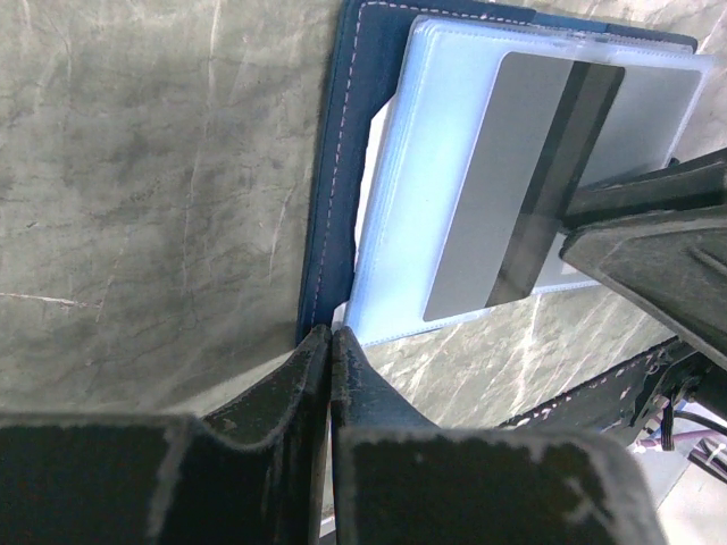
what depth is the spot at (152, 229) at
0.108 meters.
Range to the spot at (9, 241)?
0.092 meters.
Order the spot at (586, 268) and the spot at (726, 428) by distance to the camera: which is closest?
The spot at (586, 268).
